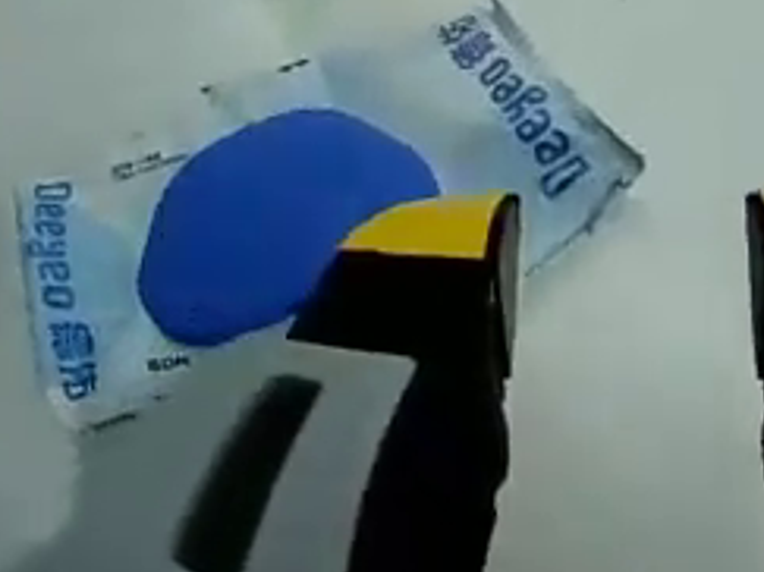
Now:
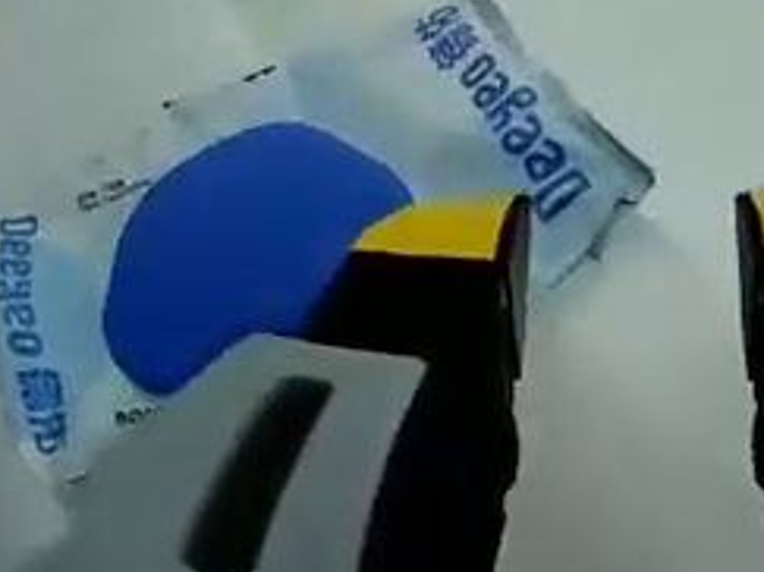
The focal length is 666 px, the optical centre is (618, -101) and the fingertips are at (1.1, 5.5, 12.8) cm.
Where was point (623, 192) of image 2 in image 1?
[618, 176]
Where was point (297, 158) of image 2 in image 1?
[329, 140]
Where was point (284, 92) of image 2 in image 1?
[316, 83]
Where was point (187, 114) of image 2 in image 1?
[225, 98]
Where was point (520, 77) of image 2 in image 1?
[532, 77]
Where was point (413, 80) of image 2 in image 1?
[437, 78]
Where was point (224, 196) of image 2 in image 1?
[261, 170]
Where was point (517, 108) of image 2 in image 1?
[529, 103]
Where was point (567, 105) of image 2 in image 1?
[572, 103]
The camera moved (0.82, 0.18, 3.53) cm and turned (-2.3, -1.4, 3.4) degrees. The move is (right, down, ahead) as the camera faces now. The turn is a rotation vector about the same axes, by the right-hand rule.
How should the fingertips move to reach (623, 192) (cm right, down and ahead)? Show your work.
Match in image 1: (618, 176)
Lens distortion: large, but it has little effect on this depth
Without the rotation = (618, 176) rotated by (2.3, 1.4, -3.4) degrees = (650, 144)
Parallax in y = 144 - 192 = -48 px
Pixels from centre = 144 - (-101) = 245 px
Depth = (focal length * move down - pixels from centre * move ahead) / parallax = (666 * 0.18 - 245 * 3.53) / (-48) = (119.88 - 864.85) / (-48) = -744.97 / (-48) = 15.5 cm
Right of the camera: about 0.1 cm
Down from the camera: about 7.3 cm
From the fingertips = (right, down, depth) - fingertips = (0.1, 7.3, 15.5) - (1.1, 5.5, 12.8) = (-1.0, 1.8, 2.7) cm
Between the fingers? no
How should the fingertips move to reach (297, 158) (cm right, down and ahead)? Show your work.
Match in image 1: (329, 140)
Lens distortion: too large to triangulate
Estimated depth: about 17.2 cm
Right of the camera: about -9.7 cm
Down from the camera: about 7.8 cm
From the fingertips = (right, down, depth) - fingertips = (-9.7, 7.8, 17.2) - (1.1, 5.5, 12.8) = (-10.8, 2.3, 4.4) cm
Between the fingers? no
